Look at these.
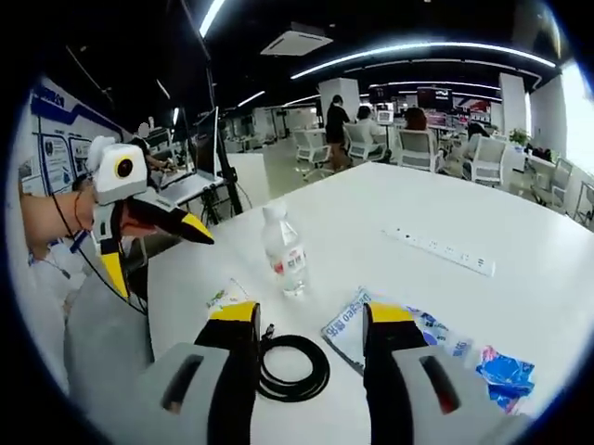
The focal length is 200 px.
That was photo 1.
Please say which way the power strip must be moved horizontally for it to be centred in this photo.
Left.
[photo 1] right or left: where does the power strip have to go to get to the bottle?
Left.
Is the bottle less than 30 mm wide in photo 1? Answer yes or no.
No.
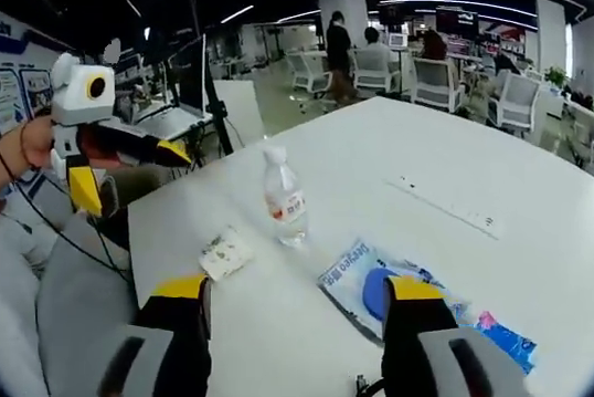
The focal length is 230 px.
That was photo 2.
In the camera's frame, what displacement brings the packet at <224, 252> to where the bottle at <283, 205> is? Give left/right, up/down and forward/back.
Right 91 mm / up 74 mm / forward 9 mm.
